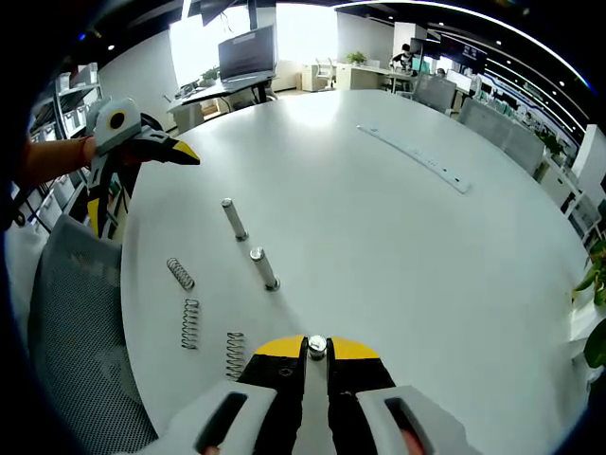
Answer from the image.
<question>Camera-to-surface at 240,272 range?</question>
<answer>Roughly 8 inches</answer>
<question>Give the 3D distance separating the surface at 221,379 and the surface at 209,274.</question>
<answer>Roughly 5 inches</answer>
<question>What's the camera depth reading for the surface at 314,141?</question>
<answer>Roughly 15 inches</answer>
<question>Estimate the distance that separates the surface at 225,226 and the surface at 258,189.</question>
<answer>Roughly 3 inches</answer>
